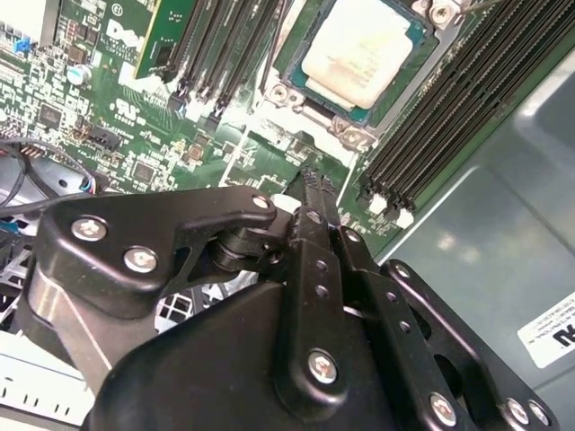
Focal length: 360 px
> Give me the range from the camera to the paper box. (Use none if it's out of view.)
none
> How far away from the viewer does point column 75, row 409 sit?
about 22.4 cm
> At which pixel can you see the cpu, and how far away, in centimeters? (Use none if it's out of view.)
column 359, row 49, 16.9 cm
